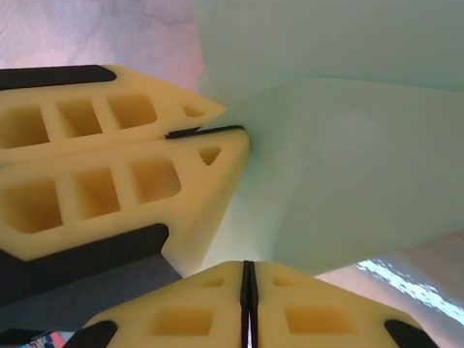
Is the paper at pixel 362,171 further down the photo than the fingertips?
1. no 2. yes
1
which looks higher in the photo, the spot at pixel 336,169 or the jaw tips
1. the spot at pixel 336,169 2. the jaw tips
1
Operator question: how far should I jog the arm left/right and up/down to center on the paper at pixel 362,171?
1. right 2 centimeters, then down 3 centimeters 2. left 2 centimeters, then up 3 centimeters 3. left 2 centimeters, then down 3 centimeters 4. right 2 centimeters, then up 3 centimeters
4
